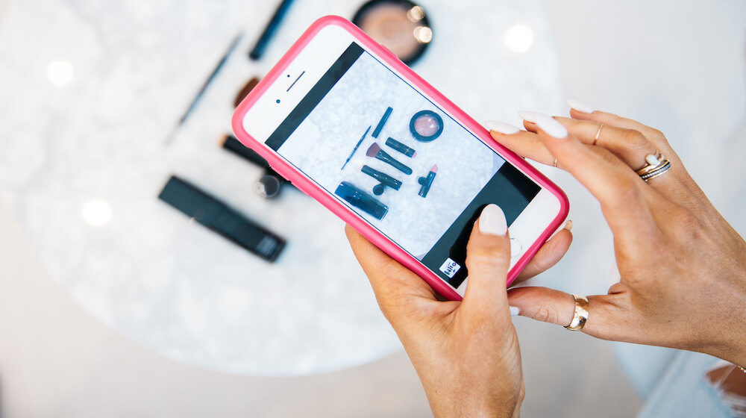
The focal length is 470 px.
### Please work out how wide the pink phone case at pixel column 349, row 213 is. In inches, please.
2.7 inches

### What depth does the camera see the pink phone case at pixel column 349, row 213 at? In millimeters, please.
205 millimeters

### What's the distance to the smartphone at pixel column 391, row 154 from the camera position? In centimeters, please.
21.0 centimeters

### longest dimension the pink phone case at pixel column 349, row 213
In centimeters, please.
14.0 centimeters

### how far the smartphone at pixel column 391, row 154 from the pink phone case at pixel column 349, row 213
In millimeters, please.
32 millimeters

